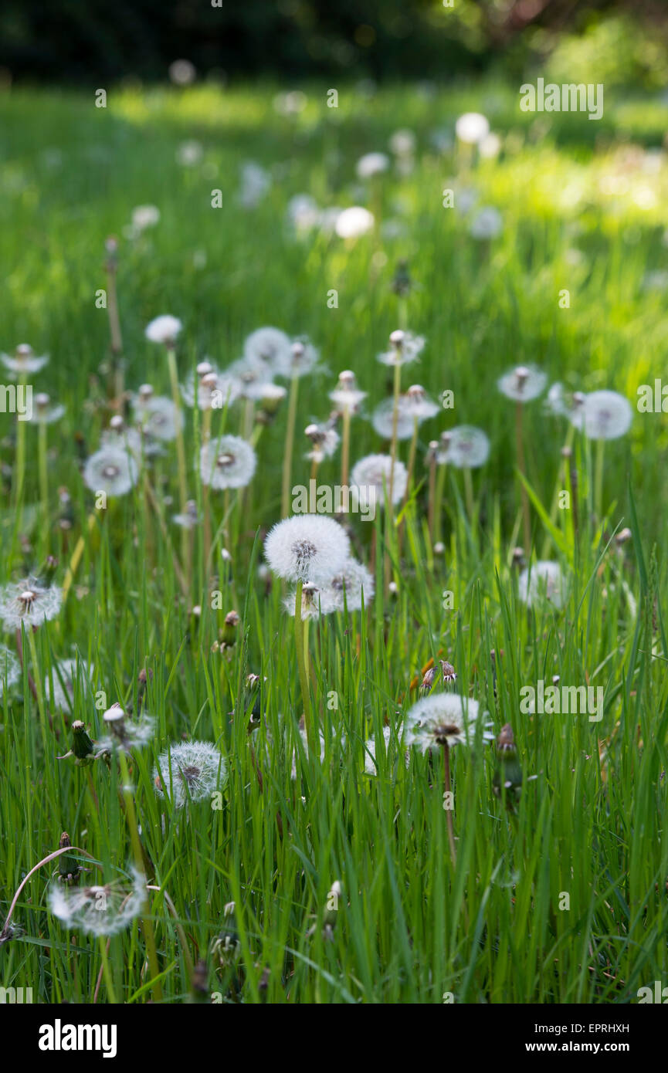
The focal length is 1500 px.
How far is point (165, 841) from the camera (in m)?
0.79
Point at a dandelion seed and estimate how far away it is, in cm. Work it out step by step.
Pixel: (99, 905)
Edge pixels: (52, 912), (144, 898)
Size in the image = sqrt((144 - 52)**2 + (912 - 898)**2) = 93 px
True size ~ 4.3 cm
Distance = focal length * true size / size in the image = 1500 * 4.3 / 93 = 69.4 cm
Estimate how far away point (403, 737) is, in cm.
77.0
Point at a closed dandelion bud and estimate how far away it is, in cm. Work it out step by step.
Pixel: (507, 766)
Edge pixels: (506, 723), (508, 800)
Size in the image = sqrt((508 - 506)**2 + (800 - 723)**2) = 77 px
True size ~ 3.6 cm
Distance = focal length * true size / size in the image = 1500 * 3.6 / 77 = 70.1 cm
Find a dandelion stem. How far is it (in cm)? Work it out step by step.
Pixel: (142, 869)
Edge pixels: (120, 749), (159, 1000)
Size in the image = sqrt((159 - 120)**2 + (1000 - 749)**2) = 254 px
True size ~ 12.0 cm
Distance = focal length * true size / size in the image = 1500 * 12.0 / 254 = 70.9 cm
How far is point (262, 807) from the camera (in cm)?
76.5
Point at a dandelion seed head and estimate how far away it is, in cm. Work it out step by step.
Pixel: (306, 548)
Edge pixels: (264, 550), (349, 545)
Size in the image = sqrt((349 - 264)**2 + (550 - 545)**2) = 85 px
True size ~ 4.5 cm
Distance = focal length * true size / size in the image = 1500 * 4.5 / 85 = 79.4 cm
